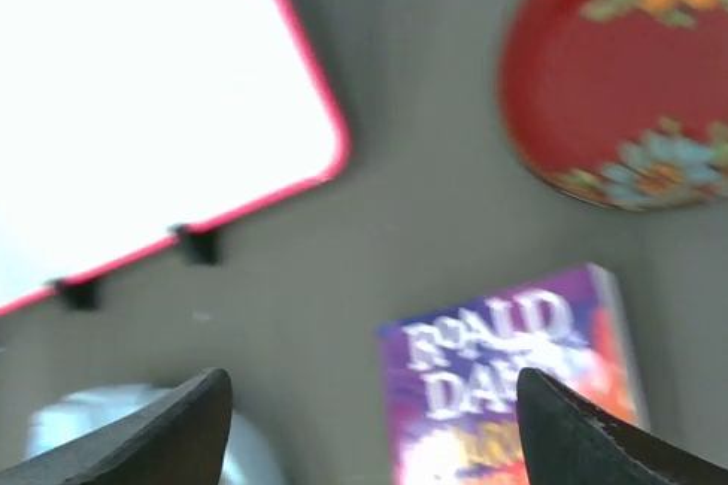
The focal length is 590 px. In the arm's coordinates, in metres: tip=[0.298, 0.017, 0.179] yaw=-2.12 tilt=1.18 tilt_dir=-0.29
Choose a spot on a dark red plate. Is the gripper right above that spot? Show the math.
Dark red plate: at (658, 79)
Going straight down, the gripper lands at: (551, 408)
Offset right in the picture ≈ 0.065 m
Offset up in the picture ≈ 0.153 m
Picture right, in the arm's axes = (cos(yaw), sin(yaw)) = (cos(-2.12), sin(-2.12)) = (-0.522, -0.853)
Picture up, in the arm's axes = (-sin(yaw), cos(yaw)) = (0.853, -0.522)
Move = offset right * picture right + offset up * picture up = 0.065 * (-0.522, -0.853) + 0.153 * (0.853, -0.522) = (0.097, -0.135) m
Goal = tip + move = (0.298, 0.017) + (0.097, -0.135) = (0.395, -0.118) m
Distance to move = sqrt(0.097^2 + (-0.135)^2) = 0.166 m
Lined up (within 0.02 m)? 0.166 >= 0.02, so no
